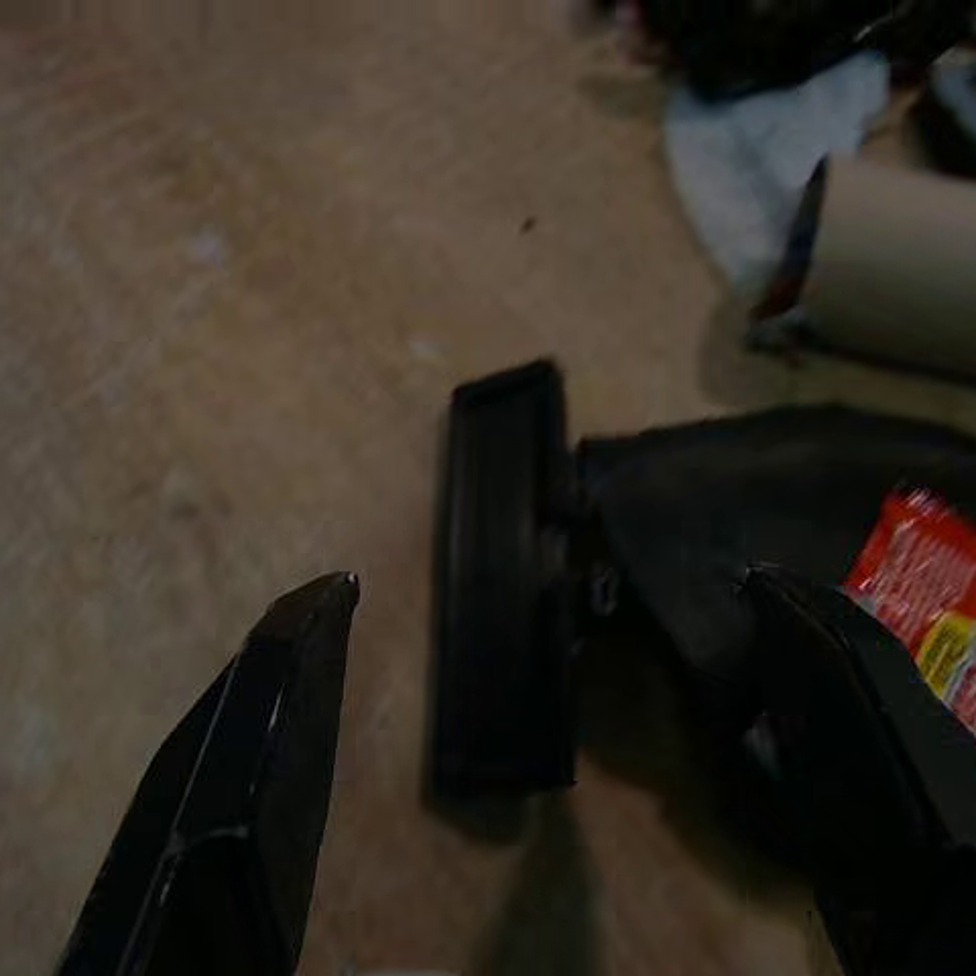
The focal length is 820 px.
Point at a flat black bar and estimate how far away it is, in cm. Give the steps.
Pixel: (505, 580)
Opposite edges: (501, 373), (501, 794)
Size in pixels = 794 - 373 = 421 px
Physical size ≈ 7.6 cm
Distance = focal length · physical size / size in pixels = 820 · 7.6 / 421 = 14.8 cm
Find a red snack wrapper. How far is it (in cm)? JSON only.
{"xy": [958, 617], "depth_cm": 12.8}
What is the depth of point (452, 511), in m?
0.150
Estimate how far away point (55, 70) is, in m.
0.227
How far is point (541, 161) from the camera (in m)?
0.222
